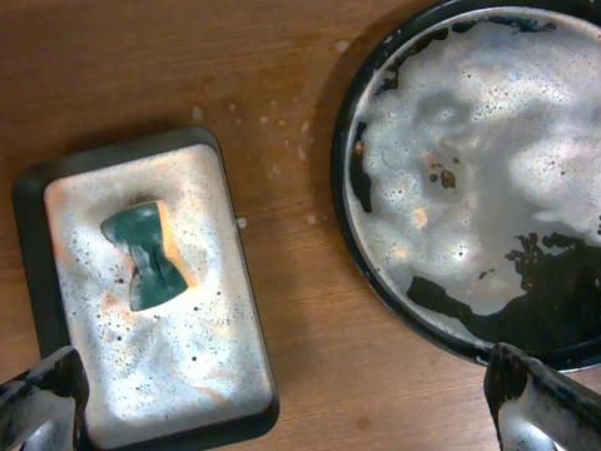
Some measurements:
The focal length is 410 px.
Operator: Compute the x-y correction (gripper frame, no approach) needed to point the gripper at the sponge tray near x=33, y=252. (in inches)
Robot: 9.1 in left; 4.3 in down.
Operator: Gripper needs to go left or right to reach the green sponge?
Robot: Left.
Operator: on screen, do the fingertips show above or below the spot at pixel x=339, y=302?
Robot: Below.
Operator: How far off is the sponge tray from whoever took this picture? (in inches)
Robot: 14.4 in.
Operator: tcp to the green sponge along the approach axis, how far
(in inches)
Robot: 9.0 in.
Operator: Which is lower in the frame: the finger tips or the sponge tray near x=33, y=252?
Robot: The finger tips.
